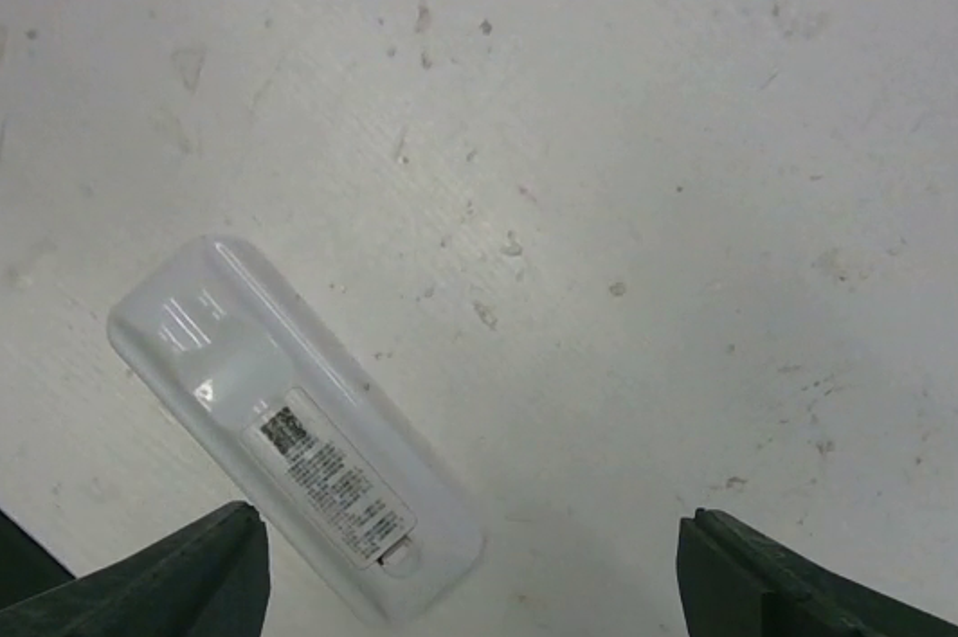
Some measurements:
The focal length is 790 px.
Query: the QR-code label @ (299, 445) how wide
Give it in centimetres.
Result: To fit around the QR-code label @ (299, 445), the fingers should spread 2.3 centimetres.
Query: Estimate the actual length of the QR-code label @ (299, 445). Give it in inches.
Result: Tip to tip, the QR-code label @ (299, 445) measures about 2.2 inches.
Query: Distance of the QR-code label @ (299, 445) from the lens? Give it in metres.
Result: The estimated depth of the QR-code label @ (299, 445) from the camera is 0.236 metres.
